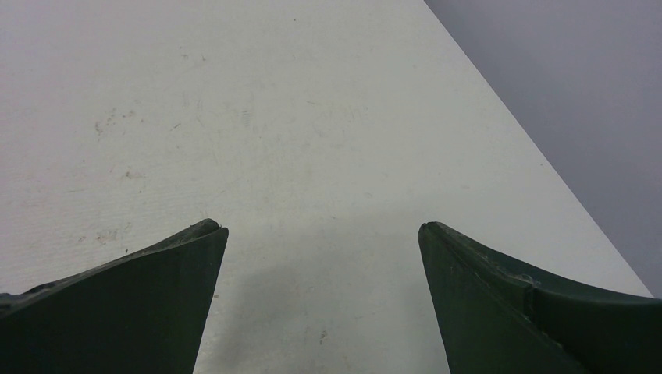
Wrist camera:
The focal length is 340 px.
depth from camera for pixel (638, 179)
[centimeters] 25.7 centimeters
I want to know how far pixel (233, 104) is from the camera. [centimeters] 26.9 centimeters
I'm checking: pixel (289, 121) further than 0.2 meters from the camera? yes
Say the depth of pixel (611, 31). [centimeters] 25.7 centimeters
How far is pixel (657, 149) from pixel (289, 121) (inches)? 10.7 inches
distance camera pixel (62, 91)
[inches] 10.0 inches
